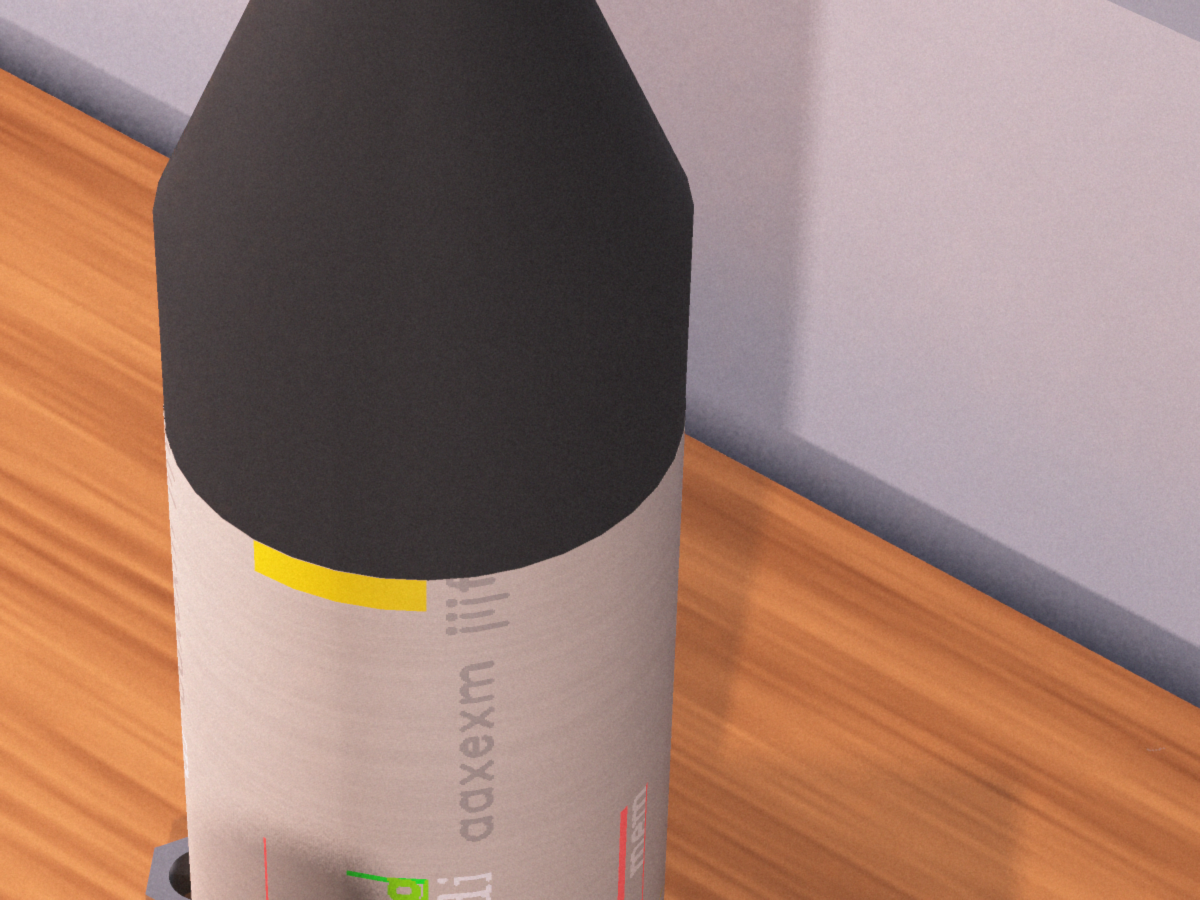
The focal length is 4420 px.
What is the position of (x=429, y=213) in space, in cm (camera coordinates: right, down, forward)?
(-2.3, -3.1, 58.5)

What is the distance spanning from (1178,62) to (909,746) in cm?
13.3

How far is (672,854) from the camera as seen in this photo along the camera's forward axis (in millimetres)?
784

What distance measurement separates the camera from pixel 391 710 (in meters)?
0.632

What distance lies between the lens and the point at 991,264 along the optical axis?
33.23 inches

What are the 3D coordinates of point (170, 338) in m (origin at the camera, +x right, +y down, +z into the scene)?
(-0.060, -0.016, 0.617)

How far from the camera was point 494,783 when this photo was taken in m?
0.644

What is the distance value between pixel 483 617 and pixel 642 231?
2.39 inches

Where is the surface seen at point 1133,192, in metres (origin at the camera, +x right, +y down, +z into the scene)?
(0.098, -0.047, 0.810)

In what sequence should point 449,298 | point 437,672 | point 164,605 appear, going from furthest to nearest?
point 164,605
point 437,672
point 449,298

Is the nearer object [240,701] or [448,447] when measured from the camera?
[448,447]

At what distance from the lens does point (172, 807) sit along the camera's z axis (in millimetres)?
790

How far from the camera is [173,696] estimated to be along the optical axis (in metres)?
0.811

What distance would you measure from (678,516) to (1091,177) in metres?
0.193

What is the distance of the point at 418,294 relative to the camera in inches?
23.15

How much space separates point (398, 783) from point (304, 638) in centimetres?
2.9

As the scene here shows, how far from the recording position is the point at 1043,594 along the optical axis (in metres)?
0.884

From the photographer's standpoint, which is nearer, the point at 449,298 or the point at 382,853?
the point at 449,298

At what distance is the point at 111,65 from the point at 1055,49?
10.68 inches

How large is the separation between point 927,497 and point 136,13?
0.714 feet

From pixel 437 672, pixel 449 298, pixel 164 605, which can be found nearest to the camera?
pixel 449 298

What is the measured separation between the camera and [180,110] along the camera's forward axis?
38.83 inches
